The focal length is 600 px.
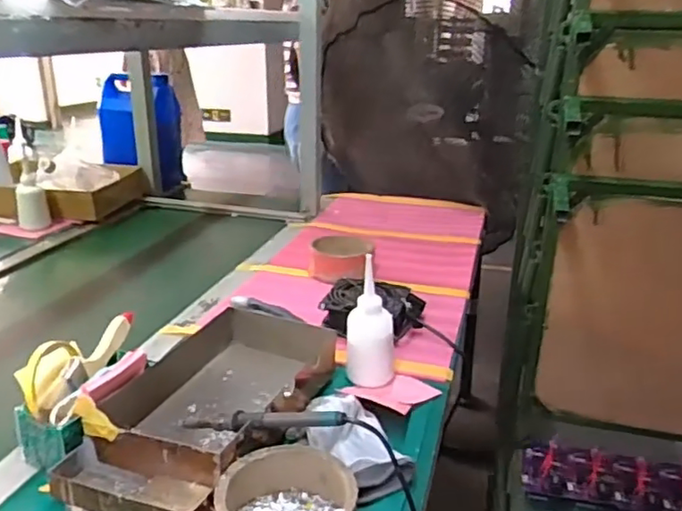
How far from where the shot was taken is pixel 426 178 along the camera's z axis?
1739 mm

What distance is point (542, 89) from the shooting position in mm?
976

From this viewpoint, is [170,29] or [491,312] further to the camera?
[491,312]

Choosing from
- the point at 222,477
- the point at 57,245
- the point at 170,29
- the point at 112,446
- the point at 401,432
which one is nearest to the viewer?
the point at 222,477

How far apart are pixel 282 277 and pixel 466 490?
2.707ft

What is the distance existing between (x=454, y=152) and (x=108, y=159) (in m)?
0.924

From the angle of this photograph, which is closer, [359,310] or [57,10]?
[57,10]

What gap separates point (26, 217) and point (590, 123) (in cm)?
114.7

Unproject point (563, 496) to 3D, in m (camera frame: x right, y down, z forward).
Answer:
(0.417, 0.452, 1.131)

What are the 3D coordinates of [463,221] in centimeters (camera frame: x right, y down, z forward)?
(27.7, -7.8, 136.6)

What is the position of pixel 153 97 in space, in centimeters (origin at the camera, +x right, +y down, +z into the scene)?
(-47.1, -39.6, 151.8)

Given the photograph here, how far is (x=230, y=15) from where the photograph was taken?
0.967m

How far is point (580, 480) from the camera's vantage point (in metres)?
1.132

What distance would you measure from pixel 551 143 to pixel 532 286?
10.18 inches

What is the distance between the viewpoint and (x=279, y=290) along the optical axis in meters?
1.015

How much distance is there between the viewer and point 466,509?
1.463 m

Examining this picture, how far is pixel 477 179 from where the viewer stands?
164.7cm

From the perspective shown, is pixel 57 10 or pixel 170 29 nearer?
pixel 57 10

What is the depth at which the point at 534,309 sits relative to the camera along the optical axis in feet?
3.566

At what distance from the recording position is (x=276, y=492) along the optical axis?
1.942 ft

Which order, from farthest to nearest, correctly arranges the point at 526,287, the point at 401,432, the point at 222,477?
the point at 526,287 → the point at 401,432 → the point at 222,477

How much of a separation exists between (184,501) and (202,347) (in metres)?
0.256

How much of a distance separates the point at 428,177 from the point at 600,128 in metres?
0.856
